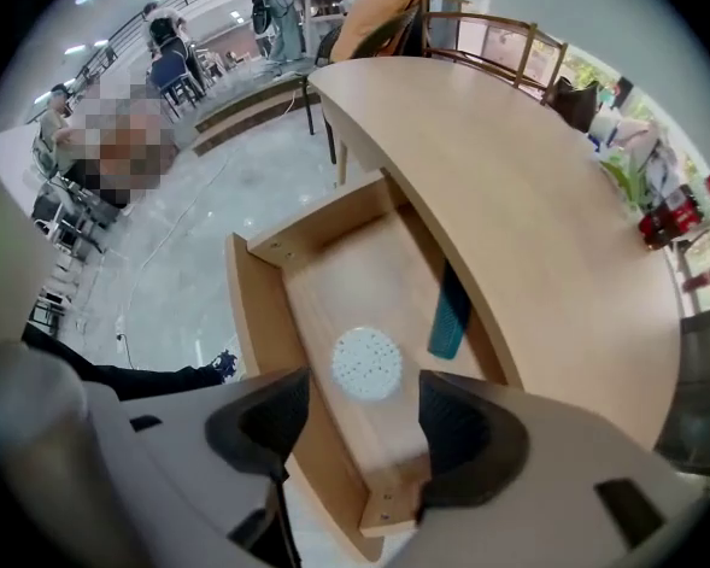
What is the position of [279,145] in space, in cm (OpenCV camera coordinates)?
(-47.3, -85.1, 91.9)

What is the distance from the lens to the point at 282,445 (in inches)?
2.45

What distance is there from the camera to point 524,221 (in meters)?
0.095

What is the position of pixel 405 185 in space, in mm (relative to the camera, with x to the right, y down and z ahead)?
(38, -74, 124)

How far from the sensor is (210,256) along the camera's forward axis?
0.698 metres

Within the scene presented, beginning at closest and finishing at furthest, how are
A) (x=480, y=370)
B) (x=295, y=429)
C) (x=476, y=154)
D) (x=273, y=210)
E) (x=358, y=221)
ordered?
(x=295, y=429) → (x=476, y=154) → (x=480, y=370) → (x=358, y=221) → (x=273, y=210)

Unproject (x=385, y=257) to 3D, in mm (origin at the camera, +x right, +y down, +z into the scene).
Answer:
(38, -34, 225)

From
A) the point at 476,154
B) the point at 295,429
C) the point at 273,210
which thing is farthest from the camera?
the point at 273,210

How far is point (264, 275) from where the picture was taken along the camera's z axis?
21.0 centimetres

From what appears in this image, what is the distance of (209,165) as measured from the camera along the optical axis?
3.233 feet

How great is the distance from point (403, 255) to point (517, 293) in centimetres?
14.9

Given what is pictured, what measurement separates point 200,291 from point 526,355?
37.21 inches

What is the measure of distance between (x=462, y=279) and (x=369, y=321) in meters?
0.125

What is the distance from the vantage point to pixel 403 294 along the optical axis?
208mm

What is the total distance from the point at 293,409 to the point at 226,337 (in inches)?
26.78

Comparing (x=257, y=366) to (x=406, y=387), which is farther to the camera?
(x=406, y=387)

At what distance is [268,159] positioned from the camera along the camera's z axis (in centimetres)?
87.6

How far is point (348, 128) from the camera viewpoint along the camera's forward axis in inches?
7.77

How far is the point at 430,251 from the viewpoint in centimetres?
21.4

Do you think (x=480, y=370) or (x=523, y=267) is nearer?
(x=523, y=267)

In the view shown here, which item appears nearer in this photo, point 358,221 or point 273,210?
point 358,221

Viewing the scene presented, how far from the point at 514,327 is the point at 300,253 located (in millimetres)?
235

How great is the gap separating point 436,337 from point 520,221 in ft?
0.446
